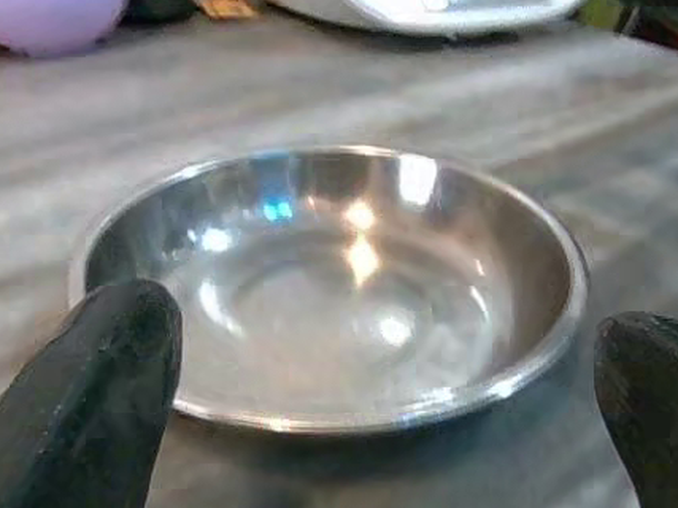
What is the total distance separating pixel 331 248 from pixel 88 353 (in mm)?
181

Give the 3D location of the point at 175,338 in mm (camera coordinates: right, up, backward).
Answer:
(-25, -13, -99)

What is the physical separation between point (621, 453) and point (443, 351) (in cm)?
11.3

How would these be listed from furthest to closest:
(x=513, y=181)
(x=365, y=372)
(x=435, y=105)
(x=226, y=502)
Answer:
(x=435, y=105) → (x=513, y=181) → (x=365, y=372) → (x=226, y=502)

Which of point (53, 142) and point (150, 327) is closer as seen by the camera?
point (150, 327)

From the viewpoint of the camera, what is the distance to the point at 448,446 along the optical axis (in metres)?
0.172

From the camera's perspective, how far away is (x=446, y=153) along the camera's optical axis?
1.131 ft

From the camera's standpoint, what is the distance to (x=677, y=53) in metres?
0.536

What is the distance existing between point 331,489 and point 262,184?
0.449ft

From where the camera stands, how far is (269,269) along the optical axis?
0.241 m

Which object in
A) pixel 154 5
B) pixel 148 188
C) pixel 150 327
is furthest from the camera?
pixel 154 5

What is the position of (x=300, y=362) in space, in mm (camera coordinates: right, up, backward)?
(-12, -34, -201)

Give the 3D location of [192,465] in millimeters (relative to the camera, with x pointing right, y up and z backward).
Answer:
(-38, -55, -165)

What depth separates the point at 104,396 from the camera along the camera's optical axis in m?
0.070

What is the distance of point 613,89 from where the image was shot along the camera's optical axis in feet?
1.472

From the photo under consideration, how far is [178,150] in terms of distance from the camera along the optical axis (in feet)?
1.129

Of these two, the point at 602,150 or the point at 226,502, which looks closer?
the point at 226,502

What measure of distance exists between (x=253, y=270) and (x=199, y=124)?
6.55 inches

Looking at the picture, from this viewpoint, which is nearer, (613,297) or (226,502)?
(226,502)

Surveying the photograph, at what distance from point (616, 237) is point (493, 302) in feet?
0.257

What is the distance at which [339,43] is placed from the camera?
53.8 centimetres

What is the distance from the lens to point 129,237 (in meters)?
0.224

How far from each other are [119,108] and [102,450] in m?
0.366
